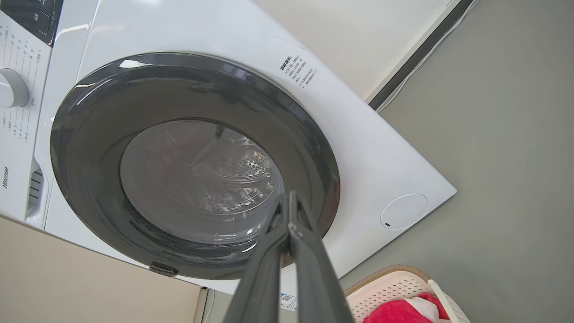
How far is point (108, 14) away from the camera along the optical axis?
0.247 m

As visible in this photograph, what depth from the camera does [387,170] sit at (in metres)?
0.359

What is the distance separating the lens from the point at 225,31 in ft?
0.847

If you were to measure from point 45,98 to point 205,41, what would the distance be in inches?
9.97

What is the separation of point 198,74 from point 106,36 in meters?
0.129

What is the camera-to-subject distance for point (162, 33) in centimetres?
25.4

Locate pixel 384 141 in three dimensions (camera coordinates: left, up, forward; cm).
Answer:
(-14.7, 2.9, 32.8)

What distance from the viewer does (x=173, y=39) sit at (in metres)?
0.256

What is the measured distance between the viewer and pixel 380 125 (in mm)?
316

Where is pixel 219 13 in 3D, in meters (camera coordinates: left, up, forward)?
(0.078, 0.173, 0.250)

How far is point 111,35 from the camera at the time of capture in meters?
0.256

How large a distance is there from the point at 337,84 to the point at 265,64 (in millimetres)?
97

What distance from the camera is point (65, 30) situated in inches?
10.31

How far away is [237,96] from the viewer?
26.8 cm

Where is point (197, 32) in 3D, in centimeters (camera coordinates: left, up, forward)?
(10.5, 15.3, 25.5)
